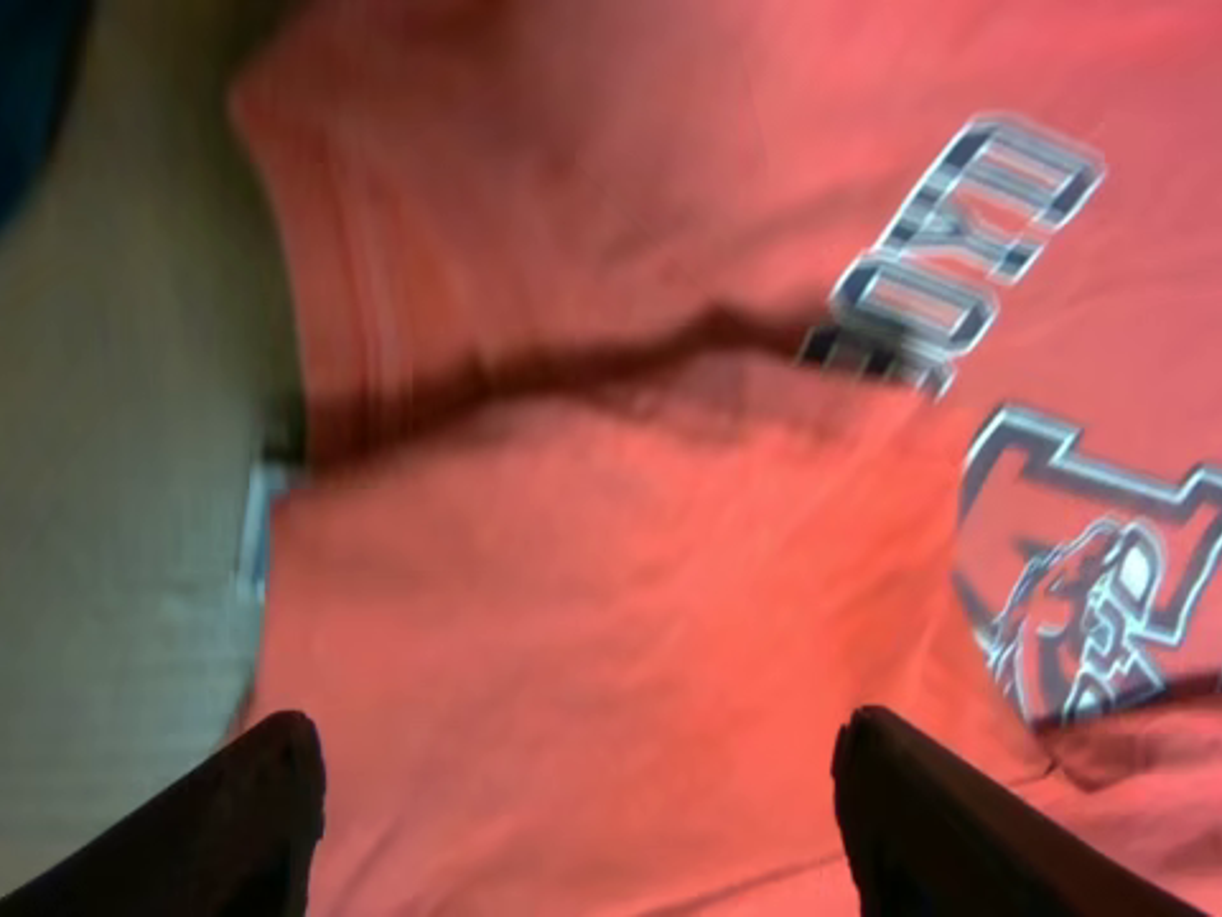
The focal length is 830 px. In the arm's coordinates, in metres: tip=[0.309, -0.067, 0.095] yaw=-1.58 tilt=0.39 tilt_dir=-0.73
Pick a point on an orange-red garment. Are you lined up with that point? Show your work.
Orange-red garment: pixel (1065, 187)
Going straight down, the gripper lands at: (465, 539)
Error right in the picture: about 0.153 m
Error up in the picture: about 0.084 m
Picture right, in the arm's axes = (cos(yaw), sin(yaw)) = (cos(-1.58), sin(-1.58)) = (-0.009, -1.000)
Picture up, in the arm's axes = (-sin(yaw), cos(yaw)) = (1.000, -0.009)
Move = error right * picture right + error up * picture up = 0.153 * (-0.009, -1.000) + 0.084 * (1.000, -0.009) = (0.083, -0.154) m
New position = tip + move = (0.309, -0.067) + (0.083, -0.154) = (0.392, -0.221) m
Length of the move = sqrt(0.083^2 + (-0.154)^2) = 0.175 m
Lined up (within 0.02 m)? 0.175 >= 0.02, so no
